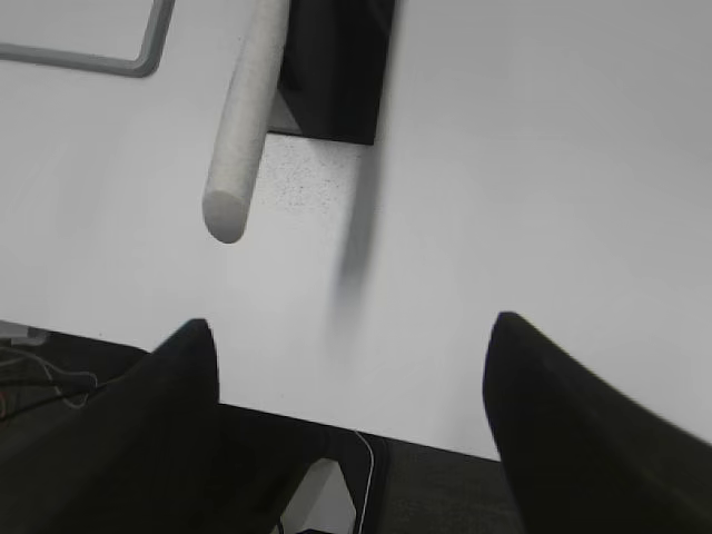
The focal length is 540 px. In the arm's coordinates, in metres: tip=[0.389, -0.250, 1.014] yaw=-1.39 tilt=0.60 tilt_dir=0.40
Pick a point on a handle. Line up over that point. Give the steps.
Handle: pixel (253, 86)
Where the gripper would land: (401, 343)
Offset right in the picture ≈ -0.052 m
Offset up in the picture ≈ 0.108 m
Picture right, in the arm's axes = (cos(yaw), sin(yaw)) = (cos(-1.39), sin(-1.39)) = (0.180, -0.984)
Picture up, in the arm's axes = (-sin(yaw), cos(yaw)) = (0.984, 0.180)
Move = offset right × picture right + offset up × picture up = -0.052 × (0.180, -0.984) + 0.108 × (0.984, 0.180) = (0.097, 0.071) m
Goal = tip + move = (0.389, -0.250) + (0.097, 0.071) = (0.486, -0.179) m
Length of the move = √(0.097² + 0.071²) = 0.120 m
Lined up to begin with (within 0.02 m)? 0.120 ≥ 0.02, so no
